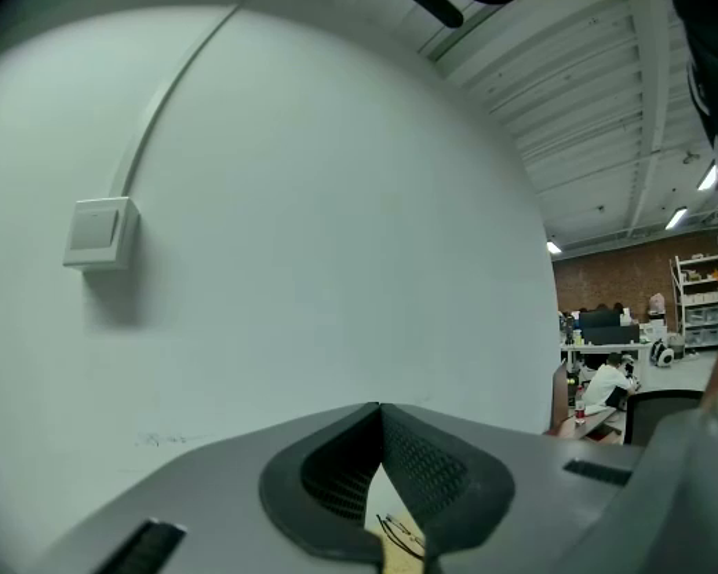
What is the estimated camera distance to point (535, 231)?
40.93 inches

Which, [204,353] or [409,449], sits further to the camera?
[204,353]

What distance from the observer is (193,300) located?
0.772ft

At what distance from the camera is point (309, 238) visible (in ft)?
1.08

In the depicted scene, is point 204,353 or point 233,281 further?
point 233,281

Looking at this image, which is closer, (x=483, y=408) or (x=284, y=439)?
(x=284, y=439)

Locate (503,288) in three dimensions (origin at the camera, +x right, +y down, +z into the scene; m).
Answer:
(0.512, -0.002, 0.640)

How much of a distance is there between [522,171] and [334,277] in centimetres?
178.1

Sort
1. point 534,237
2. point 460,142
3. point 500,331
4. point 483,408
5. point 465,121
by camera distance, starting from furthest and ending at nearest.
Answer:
point 534,237, point 465,121, point 460,142, point 500,331, point 483,408

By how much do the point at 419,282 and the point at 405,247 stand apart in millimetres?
81

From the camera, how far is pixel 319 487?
0.167 ft

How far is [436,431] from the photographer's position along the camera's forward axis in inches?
2.46

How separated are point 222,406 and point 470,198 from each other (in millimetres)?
824

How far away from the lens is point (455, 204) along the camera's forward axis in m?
0.57

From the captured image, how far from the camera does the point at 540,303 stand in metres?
0.88

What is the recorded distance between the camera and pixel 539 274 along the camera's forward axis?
94.2 cm

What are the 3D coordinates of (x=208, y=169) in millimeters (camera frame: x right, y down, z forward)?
(-232, -181, 268)

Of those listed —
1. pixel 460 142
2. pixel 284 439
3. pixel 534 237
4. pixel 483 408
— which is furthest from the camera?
pixel 534 237

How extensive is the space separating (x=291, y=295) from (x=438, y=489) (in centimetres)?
28.6

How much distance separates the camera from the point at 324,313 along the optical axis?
319 millimetres

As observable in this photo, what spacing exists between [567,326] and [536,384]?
2928mm

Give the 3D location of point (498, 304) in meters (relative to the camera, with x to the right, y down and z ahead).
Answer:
(0.458, 0.054, 0.598)

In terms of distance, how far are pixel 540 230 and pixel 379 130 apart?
4.623 feet
